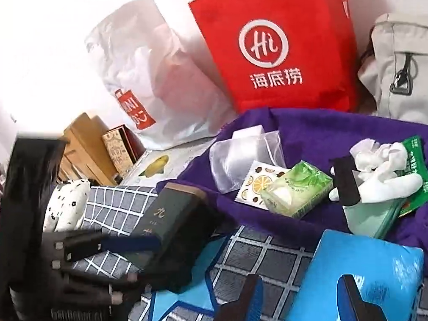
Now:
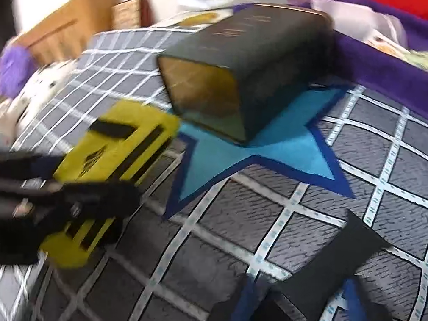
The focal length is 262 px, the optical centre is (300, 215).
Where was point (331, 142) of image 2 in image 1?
[214, 285]
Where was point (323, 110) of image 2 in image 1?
[216, 257]
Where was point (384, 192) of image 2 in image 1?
hidden
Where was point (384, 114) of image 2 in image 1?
[250, 251]
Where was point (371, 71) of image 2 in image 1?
[239, 218]
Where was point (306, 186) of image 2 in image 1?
[201, 315]
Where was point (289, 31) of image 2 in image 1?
[171, 226]
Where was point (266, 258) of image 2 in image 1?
out of view
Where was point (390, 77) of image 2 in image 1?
[250, 220]
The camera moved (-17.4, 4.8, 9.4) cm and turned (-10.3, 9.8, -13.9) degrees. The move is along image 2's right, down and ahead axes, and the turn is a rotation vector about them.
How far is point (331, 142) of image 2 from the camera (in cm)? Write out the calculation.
Same point in image 1: (214, 285)
Lens distortion: too large to triangulate
Depth by eye ≈ 17.1 cm
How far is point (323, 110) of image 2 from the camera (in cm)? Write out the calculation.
Same point in image 1: (216, 257)
Lens distortion: too large to triangulate
Depth by eye ≈ 18.8 cm
